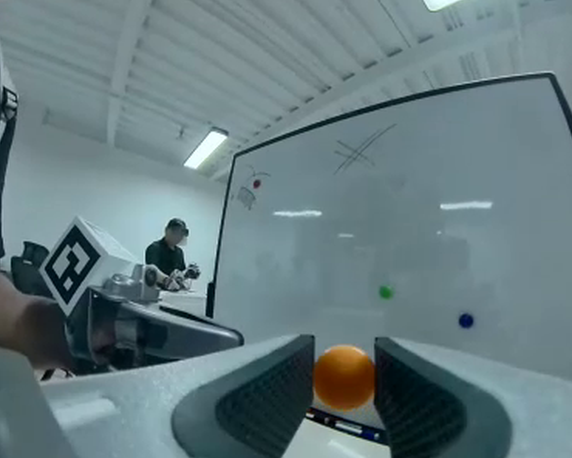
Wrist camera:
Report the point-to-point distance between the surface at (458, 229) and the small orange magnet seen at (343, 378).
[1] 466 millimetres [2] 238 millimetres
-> 1
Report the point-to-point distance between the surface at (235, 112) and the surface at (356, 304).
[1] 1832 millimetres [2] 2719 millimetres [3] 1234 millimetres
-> 2
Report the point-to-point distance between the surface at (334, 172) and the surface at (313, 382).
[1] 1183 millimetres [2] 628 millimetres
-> 2
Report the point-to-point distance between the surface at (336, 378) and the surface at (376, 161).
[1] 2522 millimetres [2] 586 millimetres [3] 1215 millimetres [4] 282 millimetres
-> 2
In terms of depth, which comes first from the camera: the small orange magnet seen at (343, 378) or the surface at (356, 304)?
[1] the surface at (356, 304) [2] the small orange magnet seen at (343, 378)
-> 2
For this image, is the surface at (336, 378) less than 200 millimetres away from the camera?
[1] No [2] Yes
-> 2
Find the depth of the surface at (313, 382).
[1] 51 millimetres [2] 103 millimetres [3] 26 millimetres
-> 2
